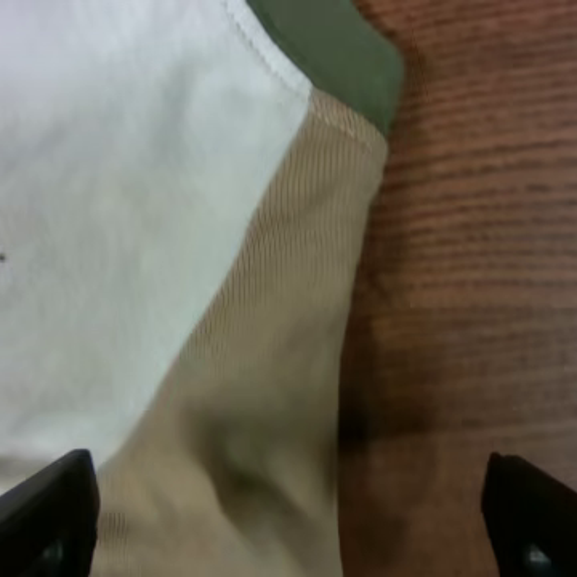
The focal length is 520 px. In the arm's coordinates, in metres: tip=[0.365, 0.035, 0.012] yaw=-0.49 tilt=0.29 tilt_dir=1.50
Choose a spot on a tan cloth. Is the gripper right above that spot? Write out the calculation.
Tan cloth: at (220, 478)
Spot straight below the gripper: (314, 427)
Error right in the picture ~ -0.021 m
Error up in the picture ~ -0.014 m
Picture right, in the arm's axes = (cos(yaw), sin(yaw)) = (cos(-0.49), sin(-0.49)) = (0.882, -0.471)
Picture up, in the arm's axes = (-sin(yaw), cos(yaw)) = (0.471, 0.882)
Move = error right * picture right + error up * picture up = -0.021 * (0.882, -0.471) + (-0.014) * (0.471, 0.882) = (-0.025, -0.002) m
Target = tip + move = (0.365, 0.035) + (-0.025, -0.002) = (0.340, 0.033) m
Distance to move = sqrt((-0.025)**2 + (-0.002)**2) = 0.025 m
Lined up (within 0.02 m)? 0.025 >= 0.02, so no
